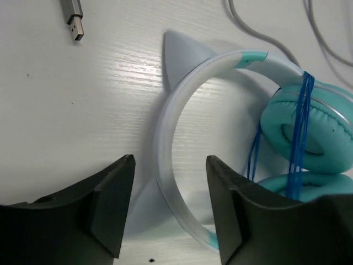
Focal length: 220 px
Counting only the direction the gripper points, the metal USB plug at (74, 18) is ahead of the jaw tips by 7.1 cm.
